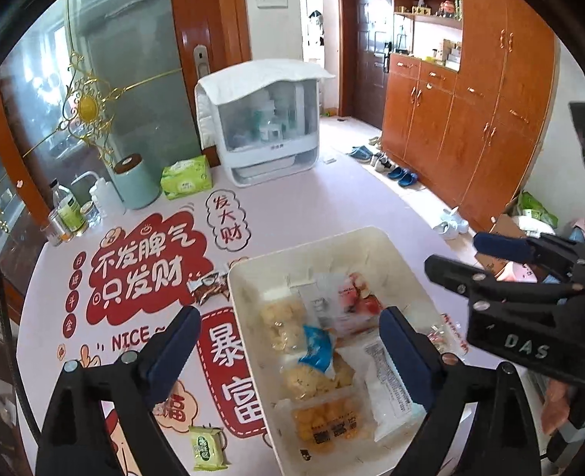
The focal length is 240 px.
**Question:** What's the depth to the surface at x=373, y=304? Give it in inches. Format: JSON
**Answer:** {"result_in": 12}

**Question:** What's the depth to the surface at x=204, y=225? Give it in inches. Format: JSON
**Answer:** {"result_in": 19}

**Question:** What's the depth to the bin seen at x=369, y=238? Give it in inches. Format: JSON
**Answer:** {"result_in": 14}

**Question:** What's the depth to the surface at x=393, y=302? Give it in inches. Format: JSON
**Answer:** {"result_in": 13}

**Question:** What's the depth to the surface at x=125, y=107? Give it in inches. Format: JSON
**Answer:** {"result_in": 18}

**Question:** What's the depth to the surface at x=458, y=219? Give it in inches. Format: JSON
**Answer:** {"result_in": 54}

